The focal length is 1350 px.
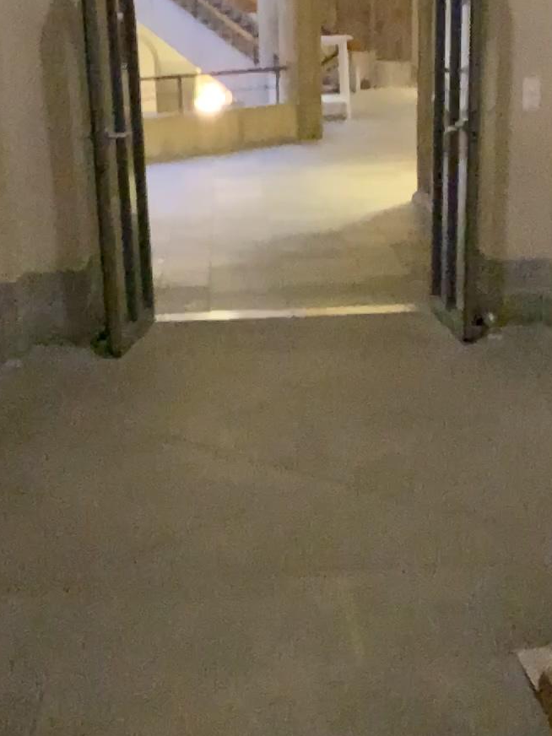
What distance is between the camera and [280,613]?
144 inches

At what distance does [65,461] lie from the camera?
16.1 ft

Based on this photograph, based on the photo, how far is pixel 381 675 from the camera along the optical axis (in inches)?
129

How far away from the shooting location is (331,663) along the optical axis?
3.36 m
